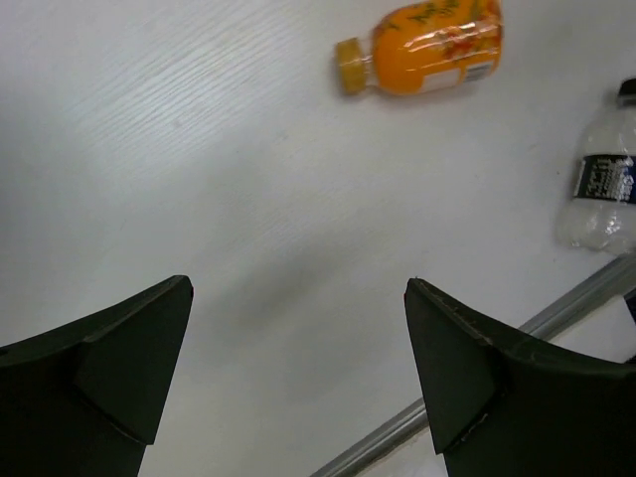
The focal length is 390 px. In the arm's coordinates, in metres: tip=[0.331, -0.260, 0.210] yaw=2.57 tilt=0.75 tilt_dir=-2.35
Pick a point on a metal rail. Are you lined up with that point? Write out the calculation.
Metal rail: at (614, 278)
Spot straight below the gripper: (265, 226)
Gap right in the image ≈ 0.367 m
Gap up in the image ≈ -0.064 m
Image right, in the arm's axes = (cos(yaw), sin(yaw)) = (cos(2.57), sin(2.57)) = (-0.841, 0.541)
Image up, in the arm's axes = (-sin(yaw), cos(yaw)) = (-0.541, -0.841)
Move = gap right × image right + gap up × image up = 0.367 × (-0.841, 0.541) + (-0.064) × (-0.541, -0.841) = (-0.274, 0.252) m
New position = tip + move = (0.331, -0.260) + (-0.274, 0.252) = (0.057, -0.008) m
Length of the move = √((-0.274)² + 0.252²) = 0.372 m
Lined up (within 0.02 m)? 0.372 ≥ 0.02, so no
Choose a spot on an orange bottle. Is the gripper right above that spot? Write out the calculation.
Orange bottle: at (431, 45)
Spot straight below the gripper: (265, 226)
Gap right in the image ≈ 0.116 m
Gap up in the image ≈ 0.134 m
Image right, in the arm's axes = (cos(yaw), sin(yaw)) = (cos(2.57), sin(2.57)) = (-0.841, 0.541)
Image up, in the arm's axes = (-sin(yaw), cos(yaw)) = (-0.541, -0.841)
Move = gap right × image right + gap up × image up = 0.116 × (-0.841, 0.541) + 0.134 × (-0.541, -0.841) = (-0.170, -0.050) m
New position = tip + move = (0.331, -0.260) + (-0.170, -0.050) = (0.161, -0.310) m
Length of the move = √((-0.170)² + (-0.050)²) = 0.177 m
Lined up (within 0.02 m)? 0.177 ≥ 0.02, so no
